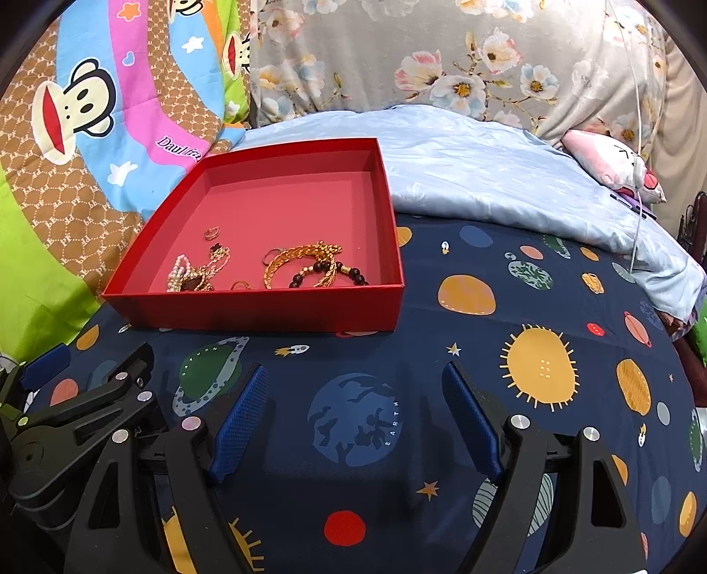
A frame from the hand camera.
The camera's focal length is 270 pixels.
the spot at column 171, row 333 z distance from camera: 7.2 inches.
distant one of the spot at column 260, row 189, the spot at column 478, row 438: The spot at column 260, row 189.
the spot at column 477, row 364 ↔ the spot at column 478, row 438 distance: 3.7 inches.
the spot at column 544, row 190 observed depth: 14.4 inches.
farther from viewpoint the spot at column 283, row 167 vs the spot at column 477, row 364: The spot at column 283, row 167.
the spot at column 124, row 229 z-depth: 10.6 inches.
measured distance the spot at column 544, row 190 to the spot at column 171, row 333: 21.7 inches.
